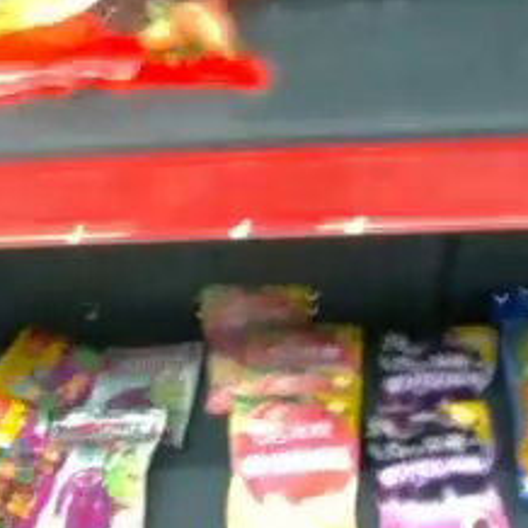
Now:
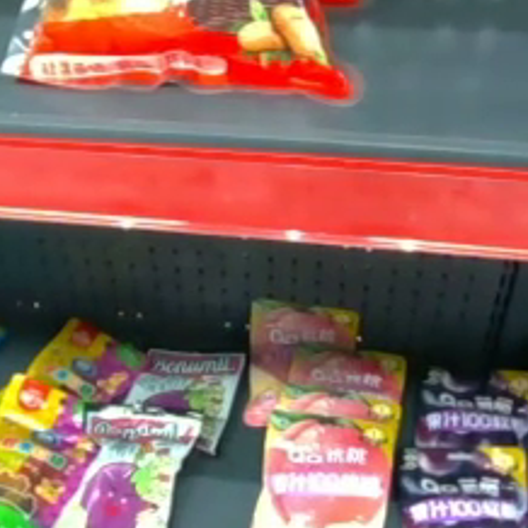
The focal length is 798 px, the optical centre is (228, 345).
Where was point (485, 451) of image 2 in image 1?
[446, 409]
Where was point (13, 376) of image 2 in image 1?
out of view
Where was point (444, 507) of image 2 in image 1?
[412, 469]
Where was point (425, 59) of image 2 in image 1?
[336, 37]
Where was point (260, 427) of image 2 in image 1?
[223, 414]
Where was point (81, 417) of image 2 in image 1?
[44, 427]
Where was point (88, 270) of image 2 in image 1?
[32, 278]
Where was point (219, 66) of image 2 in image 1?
[126, 71]
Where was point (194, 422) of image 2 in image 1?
[158, 418]
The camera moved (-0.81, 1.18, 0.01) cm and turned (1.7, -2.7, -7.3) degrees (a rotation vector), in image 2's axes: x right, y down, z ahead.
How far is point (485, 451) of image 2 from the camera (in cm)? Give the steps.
Match in image 1: (446, 409)
Lens distortion: small
Without the rotation = (446, 409) rotated by (-1.7, 2.7, 7.3) degrees = (476, 464)
Disparity in y = 464 − 451 = 13 px
Pixels from centre = 464 − 345 = 119 px
Depth = (focal length × move down − pixels from centre × move ahead) / disparity = (798 × 1.18 − 119 × 0.01) / 13 = (941.64 − 1.19) / 13 = 940.45 / 13 = 72.3 cm
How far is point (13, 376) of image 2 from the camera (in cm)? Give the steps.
Match in image 1: out of view, so can't triangulate
Estimated depth ≈ 81.9 cm
